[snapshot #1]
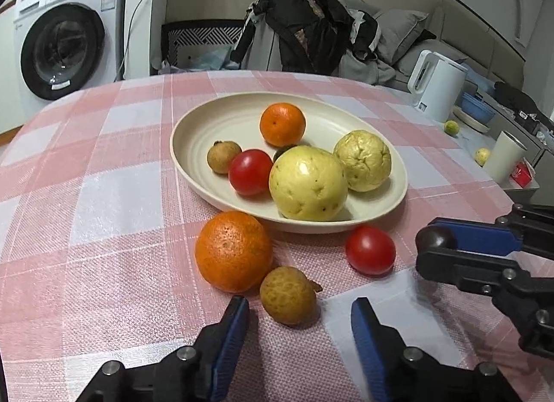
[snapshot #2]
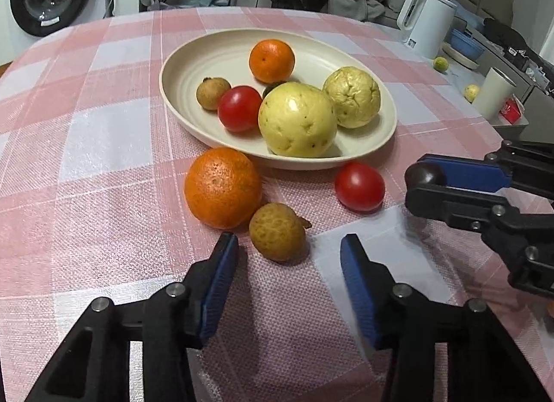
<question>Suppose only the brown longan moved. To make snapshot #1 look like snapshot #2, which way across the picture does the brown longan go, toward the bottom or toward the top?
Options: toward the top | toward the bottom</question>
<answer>toward the top</answer>
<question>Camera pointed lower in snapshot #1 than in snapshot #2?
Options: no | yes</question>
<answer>no</answer>
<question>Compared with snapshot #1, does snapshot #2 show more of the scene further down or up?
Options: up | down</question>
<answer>down</answer>
